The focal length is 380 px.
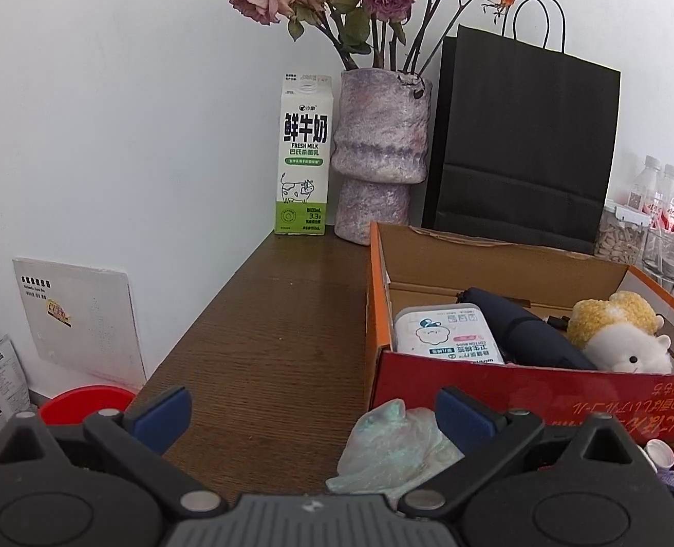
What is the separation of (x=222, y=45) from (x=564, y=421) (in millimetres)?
668

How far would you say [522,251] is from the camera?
0.373m

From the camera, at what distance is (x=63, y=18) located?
1.689 ft

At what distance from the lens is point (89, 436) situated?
0.240ft

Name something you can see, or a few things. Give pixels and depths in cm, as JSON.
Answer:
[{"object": "milk carton", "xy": [303, 156], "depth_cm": 50.6}, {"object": "brown wooden table", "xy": [265, 342], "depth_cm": 29.8}, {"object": "red basin", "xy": [86, 399], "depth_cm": 77.5}, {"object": "plain white wall", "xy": [86, 105], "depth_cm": 59.4}, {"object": "black paper bag", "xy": [523, 146], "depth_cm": 45.2}]

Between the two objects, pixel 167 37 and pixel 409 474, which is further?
pixel 167 37

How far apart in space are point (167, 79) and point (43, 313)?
706 mm

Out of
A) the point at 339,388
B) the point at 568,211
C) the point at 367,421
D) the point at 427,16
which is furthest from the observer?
the point at 568,211

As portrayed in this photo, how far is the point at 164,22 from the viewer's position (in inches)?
20.65

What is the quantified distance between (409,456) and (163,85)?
0.684 meters

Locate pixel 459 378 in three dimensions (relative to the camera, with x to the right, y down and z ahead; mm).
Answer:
(59, 49, 172)

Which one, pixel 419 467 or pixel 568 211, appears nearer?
pixel 419 467

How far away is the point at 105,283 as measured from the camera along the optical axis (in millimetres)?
742

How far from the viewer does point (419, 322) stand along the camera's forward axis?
0.776 ft

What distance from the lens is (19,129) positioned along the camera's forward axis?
2.031ft

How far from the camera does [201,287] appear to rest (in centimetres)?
71.8

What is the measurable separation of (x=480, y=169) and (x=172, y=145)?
1.675 feet

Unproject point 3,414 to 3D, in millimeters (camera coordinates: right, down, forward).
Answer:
(-1040, 427, 796)
